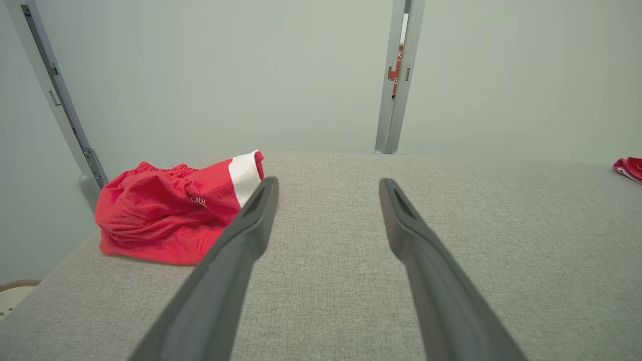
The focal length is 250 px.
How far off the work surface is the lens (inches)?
8 inches
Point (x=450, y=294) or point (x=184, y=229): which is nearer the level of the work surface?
point (x=184, y=229)
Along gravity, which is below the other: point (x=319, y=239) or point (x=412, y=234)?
point (x=319, y=239)
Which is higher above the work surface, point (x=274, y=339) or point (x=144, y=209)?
point (x=144, y=209)
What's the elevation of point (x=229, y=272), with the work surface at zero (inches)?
6 inches
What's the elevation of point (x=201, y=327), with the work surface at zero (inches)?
6 inches
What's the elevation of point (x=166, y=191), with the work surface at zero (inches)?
2 inches
